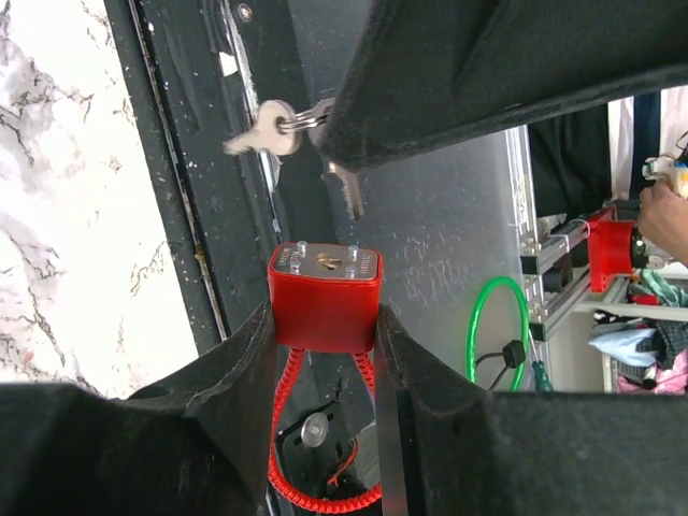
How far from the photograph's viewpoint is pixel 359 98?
0.095 meters

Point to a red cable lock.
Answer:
[325, 282]

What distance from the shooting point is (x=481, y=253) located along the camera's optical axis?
1.909 feet

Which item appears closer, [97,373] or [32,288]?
[32,288]

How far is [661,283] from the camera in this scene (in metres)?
1.707

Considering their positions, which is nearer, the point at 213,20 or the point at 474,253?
the point at 213,20

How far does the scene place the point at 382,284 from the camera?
0.427 m

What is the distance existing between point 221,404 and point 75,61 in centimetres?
25.8

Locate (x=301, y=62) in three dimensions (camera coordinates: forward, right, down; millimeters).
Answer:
(355, -38, -169)

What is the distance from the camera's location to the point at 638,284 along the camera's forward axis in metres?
1.767

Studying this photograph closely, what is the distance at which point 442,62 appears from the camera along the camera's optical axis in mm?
86

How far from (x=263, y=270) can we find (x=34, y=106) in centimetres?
17.5

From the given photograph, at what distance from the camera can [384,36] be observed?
0.087 m

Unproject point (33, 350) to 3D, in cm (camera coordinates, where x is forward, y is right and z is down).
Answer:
(22.8, -17.1, 4.8)

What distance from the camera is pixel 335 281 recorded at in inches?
4.67

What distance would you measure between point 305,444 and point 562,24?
0.358 m

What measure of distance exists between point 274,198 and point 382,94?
0.254 metres

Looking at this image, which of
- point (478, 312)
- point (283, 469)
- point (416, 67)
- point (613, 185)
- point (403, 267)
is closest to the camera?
point (416, 67)
